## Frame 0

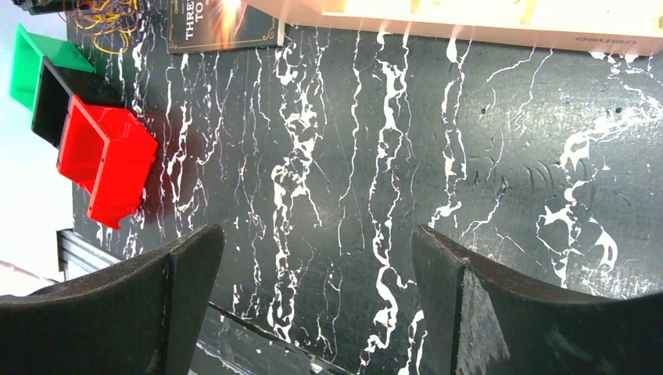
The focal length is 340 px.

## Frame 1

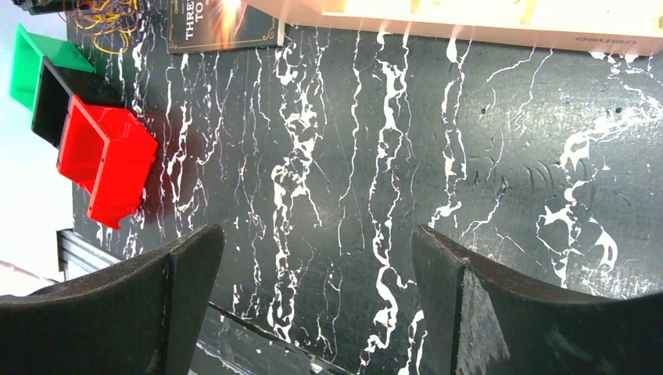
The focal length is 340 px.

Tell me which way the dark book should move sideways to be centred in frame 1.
right

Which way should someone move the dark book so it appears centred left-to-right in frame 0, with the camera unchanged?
right

